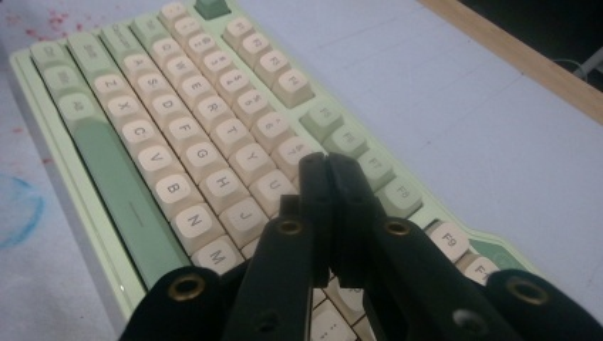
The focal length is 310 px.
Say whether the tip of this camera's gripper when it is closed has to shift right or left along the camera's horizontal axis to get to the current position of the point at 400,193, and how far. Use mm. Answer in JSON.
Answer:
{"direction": "right", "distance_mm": 37}

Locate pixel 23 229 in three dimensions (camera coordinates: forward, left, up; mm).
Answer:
(145, 131, -28)

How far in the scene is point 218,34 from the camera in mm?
197

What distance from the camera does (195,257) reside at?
123 mm

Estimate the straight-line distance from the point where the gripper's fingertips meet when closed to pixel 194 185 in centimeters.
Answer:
6.5

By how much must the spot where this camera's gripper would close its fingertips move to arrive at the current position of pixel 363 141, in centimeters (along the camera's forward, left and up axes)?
(4.2, -2.2, 2.1)

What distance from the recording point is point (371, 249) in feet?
0.24

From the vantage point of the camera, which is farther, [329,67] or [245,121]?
[329,67]

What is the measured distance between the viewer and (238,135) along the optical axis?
0.15 meters

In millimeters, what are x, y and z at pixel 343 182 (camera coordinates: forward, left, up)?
(90, -12, -4)

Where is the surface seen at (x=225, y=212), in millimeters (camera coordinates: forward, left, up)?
(135, 33, -18)

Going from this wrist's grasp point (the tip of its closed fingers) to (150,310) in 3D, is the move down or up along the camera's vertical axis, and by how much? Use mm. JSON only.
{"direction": "down", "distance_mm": 18}

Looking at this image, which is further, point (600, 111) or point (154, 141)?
point (600, 111)

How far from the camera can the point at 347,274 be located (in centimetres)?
8.0

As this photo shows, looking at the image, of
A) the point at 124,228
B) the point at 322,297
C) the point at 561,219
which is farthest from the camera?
the point at 561,219

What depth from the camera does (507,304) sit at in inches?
2.22

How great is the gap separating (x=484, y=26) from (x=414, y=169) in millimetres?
244

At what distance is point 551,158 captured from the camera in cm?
22.8

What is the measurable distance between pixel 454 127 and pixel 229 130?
168mm

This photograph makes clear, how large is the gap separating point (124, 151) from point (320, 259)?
11.7 cm

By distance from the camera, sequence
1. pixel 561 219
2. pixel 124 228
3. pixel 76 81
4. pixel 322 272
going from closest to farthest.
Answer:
pixel 322 272 → pixel 124 228 → pixel 76 81 → pixel 561 219

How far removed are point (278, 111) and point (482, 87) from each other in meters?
0.20

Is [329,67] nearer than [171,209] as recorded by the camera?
No

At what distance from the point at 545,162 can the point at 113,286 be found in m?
0.28

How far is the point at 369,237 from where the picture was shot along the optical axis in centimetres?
7.5

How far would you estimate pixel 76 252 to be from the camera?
143 millimetres

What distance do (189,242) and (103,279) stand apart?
50 mm
